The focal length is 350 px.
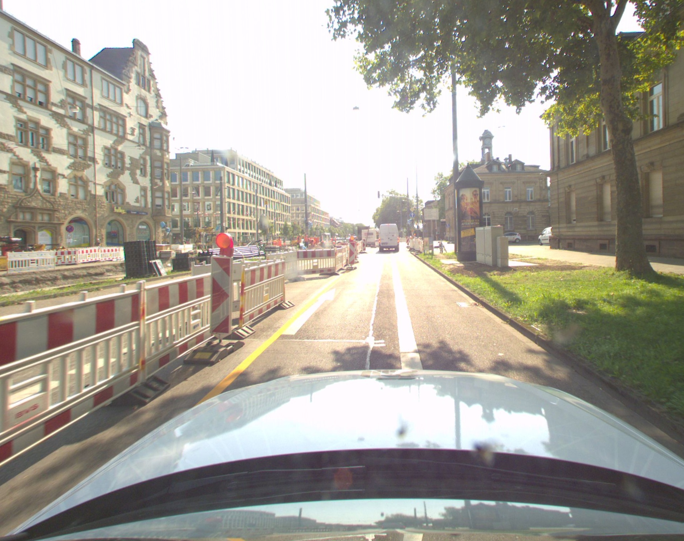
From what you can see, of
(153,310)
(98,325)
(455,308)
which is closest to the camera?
(98,325)

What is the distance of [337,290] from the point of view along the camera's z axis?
32.8ft

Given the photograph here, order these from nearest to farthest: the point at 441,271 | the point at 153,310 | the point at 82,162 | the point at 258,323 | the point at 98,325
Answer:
the point at 98,325
the point at 153,310
the point at 258,323
the point at 441,271
the point at 82,162

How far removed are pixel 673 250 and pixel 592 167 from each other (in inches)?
288

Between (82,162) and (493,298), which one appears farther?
(82,162)

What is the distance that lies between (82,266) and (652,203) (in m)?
33.0

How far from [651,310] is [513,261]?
998 centimetres

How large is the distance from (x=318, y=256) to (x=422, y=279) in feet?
13.8

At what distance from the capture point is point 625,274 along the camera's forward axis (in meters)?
8.00

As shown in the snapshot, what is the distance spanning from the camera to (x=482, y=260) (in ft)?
50.2

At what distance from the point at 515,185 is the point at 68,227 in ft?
170

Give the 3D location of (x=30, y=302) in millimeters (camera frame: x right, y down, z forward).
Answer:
(-7161, 686, 9220)

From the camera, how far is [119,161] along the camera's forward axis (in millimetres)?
39547

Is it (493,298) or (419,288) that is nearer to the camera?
(493,298)

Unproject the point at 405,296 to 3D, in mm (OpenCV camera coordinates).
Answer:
(1683, 646, 8843)

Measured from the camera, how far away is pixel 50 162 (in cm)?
3187

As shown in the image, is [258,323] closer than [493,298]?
Yes

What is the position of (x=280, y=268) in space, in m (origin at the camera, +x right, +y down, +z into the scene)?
(-1.23, -0.05, 7.52)

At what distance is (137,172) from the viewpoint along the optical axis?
42.0 metres

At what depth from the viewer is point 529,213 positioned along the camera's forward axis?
159ft

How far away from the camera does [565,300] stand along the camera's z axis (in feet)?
20.8

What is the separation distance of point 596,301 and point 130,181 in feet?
150

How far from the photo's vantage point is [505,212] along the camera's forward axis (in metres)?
49.1
